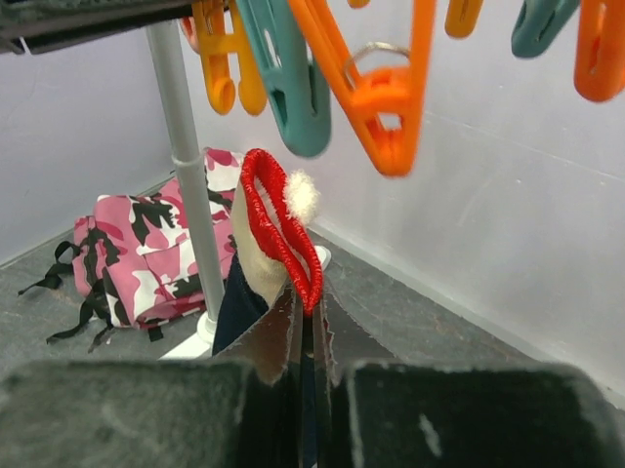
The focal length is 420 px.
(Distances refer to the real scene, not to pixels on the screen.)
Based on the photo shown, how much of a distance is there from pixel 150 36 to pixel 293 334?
269mm

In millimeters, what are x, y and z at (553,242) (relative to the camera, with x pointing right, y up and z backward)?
(263, -9, -456)

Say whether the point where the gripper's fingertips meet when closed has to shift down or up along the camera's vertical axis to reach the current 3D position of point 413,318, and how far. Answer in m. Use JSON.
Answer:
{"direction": "down", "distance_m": 0.094}

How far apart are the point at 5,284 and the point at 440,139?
61.4 cm

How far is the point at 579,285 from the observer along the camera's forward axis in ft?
1.51

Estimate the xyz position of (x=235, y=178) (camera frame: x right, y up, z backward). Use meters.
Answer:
(-0.130, 0.094, -0.720)

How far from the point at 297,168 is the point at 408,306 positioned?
0.28 m

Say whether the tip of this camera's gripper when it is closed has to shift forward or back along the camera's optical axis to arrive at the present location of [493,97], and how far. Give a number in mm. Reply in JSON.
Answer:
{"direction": "forward", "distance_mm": 275}

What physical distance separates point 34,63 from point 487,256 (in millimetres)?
678

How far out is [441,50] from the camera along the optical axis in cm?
43.5

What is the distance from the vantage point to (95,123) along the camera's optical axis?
0.71 m

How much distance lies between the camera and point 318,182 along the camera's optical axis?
659 mm

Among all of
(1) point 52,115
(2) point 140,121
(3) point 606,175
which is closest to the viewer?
(3) point 606,175

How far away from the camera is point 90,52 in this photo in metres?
0.65

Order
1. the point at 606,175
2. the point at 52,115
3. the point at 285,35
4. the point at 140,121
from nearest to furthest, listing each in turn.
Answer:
the point at 285,35
the point at 606,175
the point at 52,115
the point at 140,121

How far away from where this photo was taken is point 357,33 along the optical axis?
1.595ft

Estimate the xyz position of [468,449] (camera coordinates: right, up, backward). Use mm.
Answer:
(11, -15, -29)

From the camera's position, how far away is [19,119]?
2.027 feet

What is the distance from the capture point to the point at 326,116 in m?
0.13

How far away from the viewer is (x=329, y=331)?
0.301ft

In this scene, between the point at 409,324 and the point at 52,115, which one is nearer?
the point at 409,324

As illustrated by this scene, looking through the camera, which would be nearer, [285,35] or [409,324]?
[285,35]

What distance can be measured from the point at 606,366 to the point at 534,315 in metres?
0.09

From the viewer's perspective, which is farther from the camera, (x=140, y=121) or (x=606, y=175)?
(x=140, y=121)

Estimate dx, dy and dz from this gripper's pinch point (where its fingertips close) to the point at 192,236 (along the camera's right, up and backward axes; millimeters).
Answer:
(-115, 15, -260)

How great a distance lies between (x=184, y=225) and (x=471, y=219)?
1.341 ft

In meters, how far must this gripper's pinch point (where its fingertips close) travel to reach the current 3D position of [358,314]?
0.42
